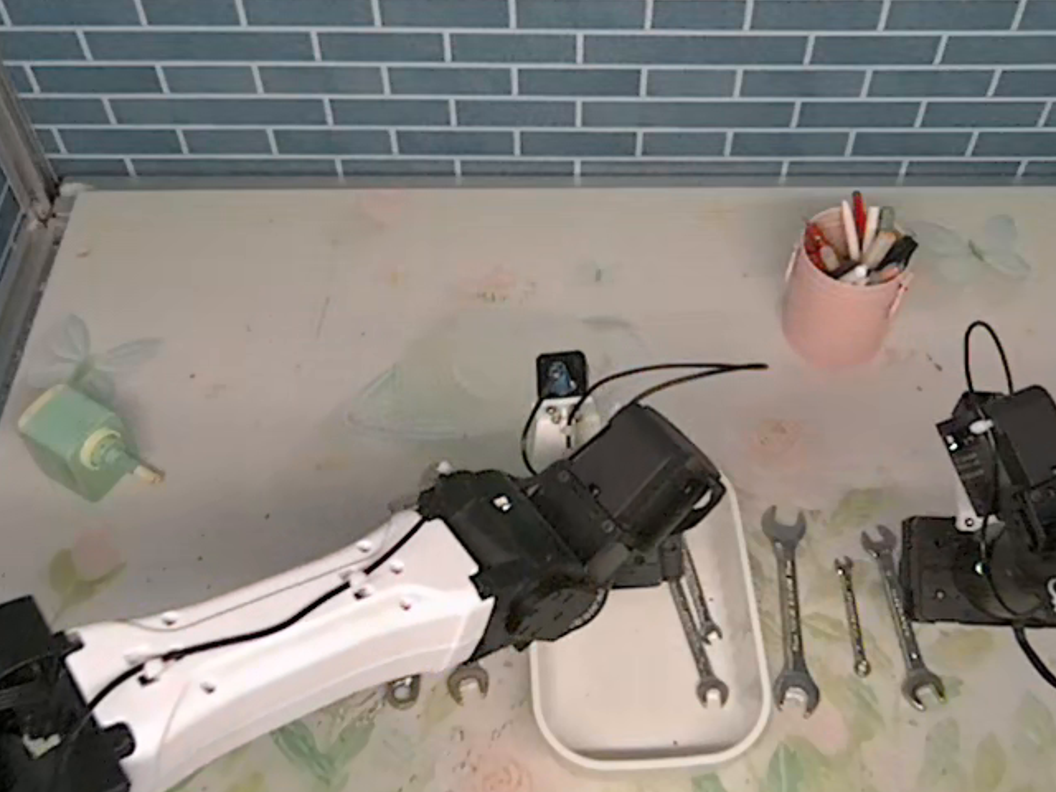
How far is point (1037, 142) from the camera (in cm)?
122.5
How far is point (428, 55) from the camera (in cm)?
115.1
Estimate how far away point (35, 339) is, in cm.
111.1
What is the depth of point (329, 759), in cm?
87.1
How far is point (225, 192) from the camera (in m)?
1.246
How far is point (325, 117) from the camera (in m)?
1.216
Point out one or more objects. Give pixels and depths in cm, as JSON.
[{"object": "small thin silver wrench", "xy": [863, 665], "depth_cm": 91.2}, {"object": "silver wrench in box", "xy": [921, 683], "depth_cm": 90.6}, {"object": "silver ring-end wrench", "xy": [710, 690], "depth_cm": 89.6}, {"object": "large silver open-end wrench", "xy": [799, 675], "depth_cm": 90.9}, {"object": "white plastic storage box", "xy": [616, 690], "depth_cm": 89.6}, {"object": "pink pen cup", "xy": [847, 286], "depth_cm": 100.7}]
